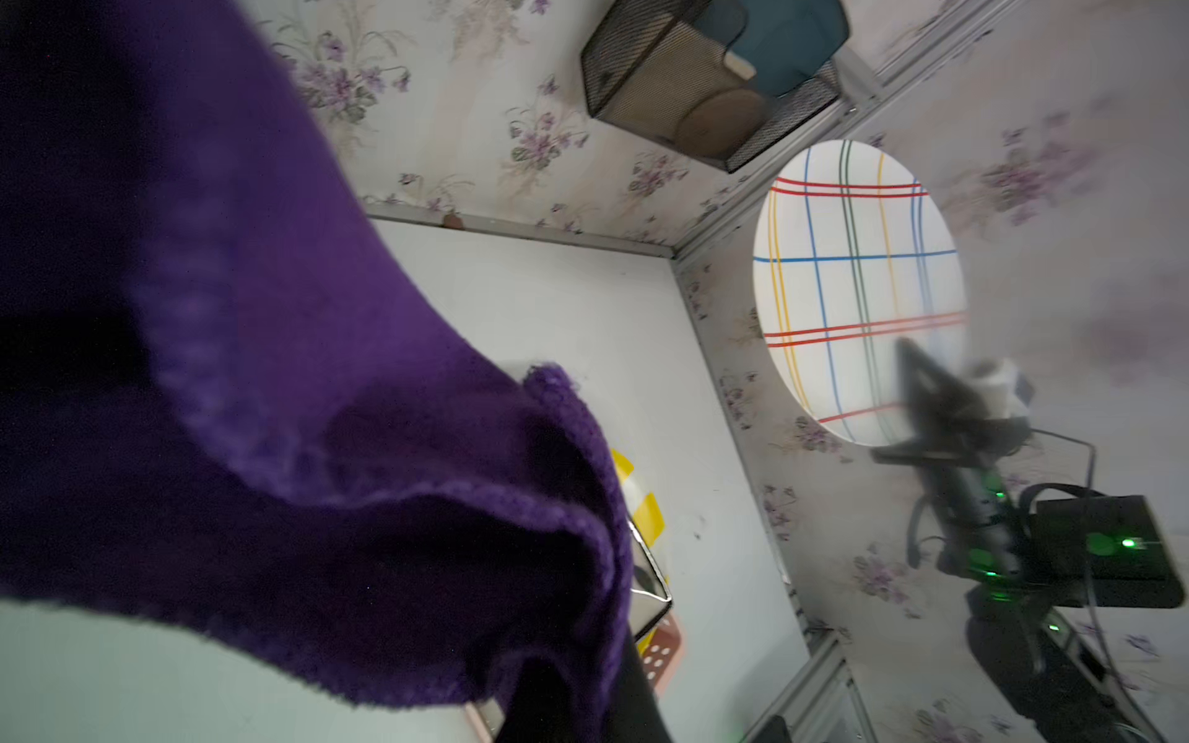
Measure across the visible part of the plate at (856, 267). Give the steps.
Actual size ~ 25.5 cm
Opposite edges: (835, 140), (883, 444)
Size in pixels = sqrt((883 - 835)**2 + (444 - 140)**2) = 308 px
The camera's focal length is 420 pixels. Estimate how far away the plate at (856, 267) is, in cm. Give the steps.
Depth = focal length * actual size / size in pixels = 420 * 25.5 / 308 = 34.8 cm
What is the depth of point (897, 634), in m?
0.67
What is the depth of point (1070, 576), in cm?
31.3
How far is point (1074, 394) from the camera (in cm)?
52.0
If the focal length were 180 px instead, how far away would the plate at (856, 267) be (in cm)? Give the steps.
Depth = focal length * actual size / size in pixels = 180 * 25.5 / 308 = 14.9 cm
